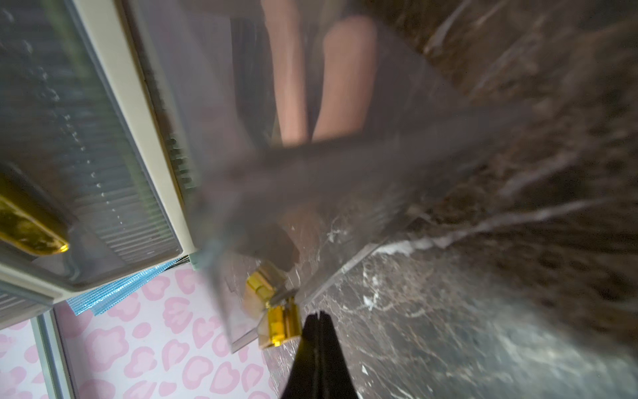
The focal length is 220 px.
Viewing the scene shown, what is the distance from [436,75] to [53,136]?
0.136 m

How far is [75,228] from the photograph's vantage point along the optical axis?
4.47 inches

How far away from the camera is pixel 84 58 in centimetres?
6.7

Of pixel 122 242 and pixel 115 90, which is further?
pixel 122 242

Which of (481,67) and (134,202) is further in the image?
(134,202)

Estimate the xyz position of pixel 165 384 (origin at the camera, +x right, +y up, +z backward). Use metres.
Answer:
(-0.379, -0.432, -0.562)

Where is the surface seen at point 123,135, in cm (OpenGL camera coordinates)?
(-7.7, 2.4, -8.8)

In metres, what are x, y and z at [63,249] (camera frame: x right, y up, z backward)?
(-0.120, -0.022, -0.106)

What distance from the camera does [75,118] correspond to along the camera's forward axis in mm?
79

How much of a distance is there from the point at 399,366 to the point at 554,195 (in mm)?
116

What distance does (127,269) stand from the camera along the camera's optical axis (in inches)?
6.37

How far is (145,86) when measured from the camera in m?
0.078

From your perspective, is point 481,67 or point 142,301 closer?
point 481,67

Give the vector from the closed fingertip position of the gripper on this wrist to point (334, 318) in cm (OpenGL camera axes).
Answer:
(1.4, -4.1, -9.1)

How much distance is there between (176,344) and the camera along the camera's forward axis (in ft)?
1.925

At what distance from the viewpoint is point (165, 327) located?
58.4cm

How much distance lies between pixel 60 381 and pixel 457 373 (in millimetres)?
754

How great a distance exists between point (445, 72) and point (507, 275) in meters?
0.064

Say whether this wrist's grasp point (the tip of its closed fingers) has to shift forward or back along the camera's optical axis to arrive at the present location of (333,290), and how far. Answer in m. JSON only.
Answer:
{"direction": "forward", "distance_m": 0.080}

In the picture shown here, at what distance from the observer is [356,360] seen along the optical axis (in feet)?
0.567

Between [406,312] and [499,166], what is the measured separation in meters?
0.079

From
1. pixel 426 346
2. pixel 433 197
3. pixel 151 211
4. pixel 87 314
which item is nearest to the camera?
pixel 433 197

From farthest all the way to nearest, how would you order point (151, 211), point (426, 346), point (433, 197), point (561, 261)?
point (151, 211)
point (426, 346)
point (433, 197)
point (561, 261)

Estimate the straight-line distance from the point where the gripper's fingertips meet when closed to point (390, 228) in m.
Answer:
0.053

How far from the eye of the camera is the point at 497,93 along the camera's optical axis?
0.203ft

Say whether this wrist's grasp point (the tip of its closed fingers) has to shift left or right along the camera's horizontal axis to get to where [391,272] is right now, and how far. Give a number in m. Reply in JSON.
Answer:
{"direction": "right", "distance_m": 0.038}
